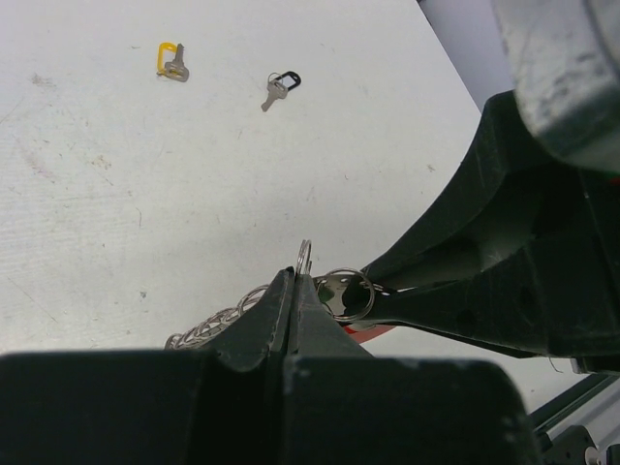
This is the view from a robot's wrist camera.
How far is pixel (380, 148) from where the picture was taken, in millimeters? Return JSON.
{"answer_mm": 498}
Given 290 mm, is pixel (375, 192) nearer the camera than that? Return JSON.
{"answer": false}
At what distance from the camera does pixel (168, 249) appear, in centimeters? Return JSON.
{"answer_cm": 32.9}
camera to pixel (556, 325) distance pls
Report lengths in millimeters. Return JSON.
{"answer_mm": 72}
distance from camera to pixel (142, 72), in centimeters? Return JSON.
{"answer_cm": 39.6}
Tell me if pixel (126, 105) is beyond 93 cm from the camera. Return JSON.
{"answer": false}
